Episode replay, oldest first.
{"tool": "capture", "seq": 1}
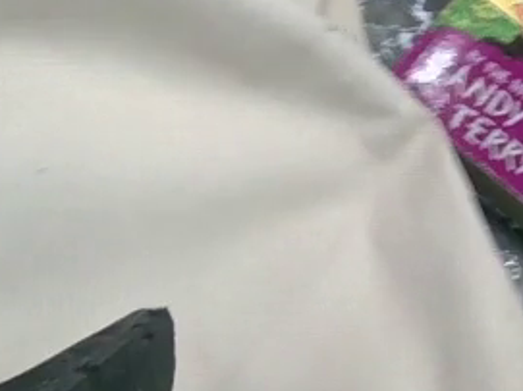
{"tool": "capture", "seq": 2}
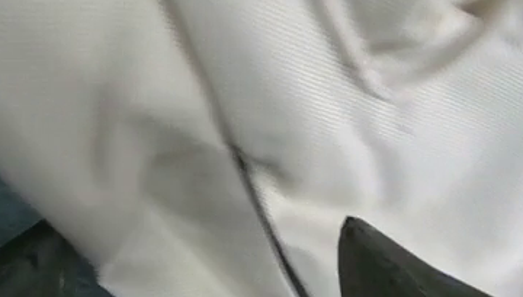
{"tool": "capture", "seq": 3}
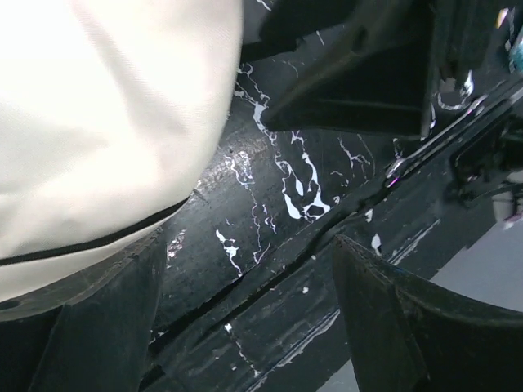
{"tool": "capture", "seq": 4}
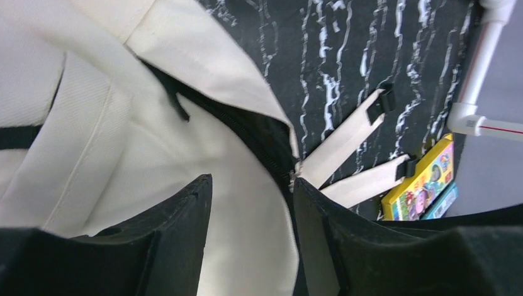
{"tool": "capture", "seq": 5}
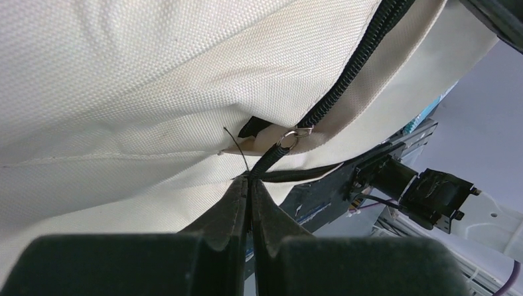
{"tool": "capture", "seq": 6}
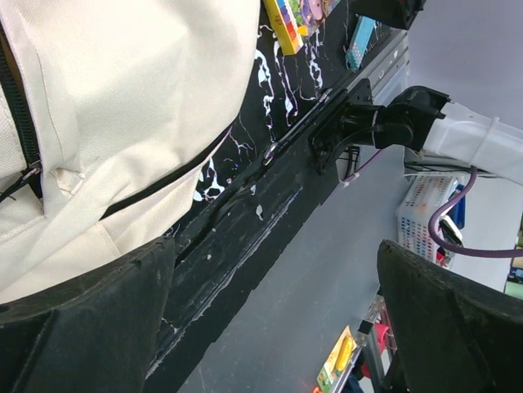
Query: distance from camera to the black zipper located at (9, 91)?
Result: 158 millimeters
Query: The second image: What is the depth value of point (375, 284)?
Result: 114 millimeters
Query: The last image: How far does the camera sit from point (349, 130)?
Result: 538 millimeters
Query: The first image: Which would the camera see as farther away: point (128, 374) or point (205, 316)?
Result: point (205, 316)
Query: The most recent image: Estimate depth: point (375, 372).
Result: 866 millimeters
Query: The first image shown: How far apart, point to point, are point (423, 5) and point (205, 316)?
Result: 150 millimeters
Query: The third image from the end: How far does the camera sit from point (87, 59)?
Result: 135 millimeters
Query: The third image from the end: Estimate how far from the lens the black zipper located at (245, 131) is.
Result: 179 millimeters
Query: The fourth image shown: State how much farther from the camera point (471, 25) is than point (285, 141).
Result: 267 millimeters
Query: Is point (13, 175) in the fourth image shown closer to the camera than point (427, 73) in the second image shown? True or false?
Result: true
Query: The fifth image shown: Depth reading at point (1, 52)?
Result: 69 millimeters
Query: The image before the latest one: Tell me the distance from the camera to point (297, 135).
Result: 151 millimeters
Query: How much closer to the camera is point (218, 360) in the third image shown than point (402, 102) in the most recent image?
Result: 184 millimeters
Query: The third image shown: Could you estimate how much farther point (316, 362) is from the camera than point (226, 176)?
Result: 60 millimeters
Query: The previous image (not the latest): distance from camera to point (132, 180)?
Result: 132 millimeters
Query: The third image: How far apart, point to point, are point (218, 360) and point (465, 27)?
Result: 273 millimeters
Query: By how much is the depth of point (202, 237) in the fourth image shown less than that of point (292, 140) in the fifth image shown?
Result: 29 millimeters
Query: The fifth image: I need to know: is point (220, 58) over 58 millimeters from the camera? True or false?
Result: true
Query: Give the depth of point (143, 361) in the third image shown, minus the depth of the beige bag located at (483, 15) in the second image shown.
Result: -50 millimeters
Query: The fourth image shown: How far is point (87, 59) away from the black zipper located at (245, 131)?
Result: 96 millimeters
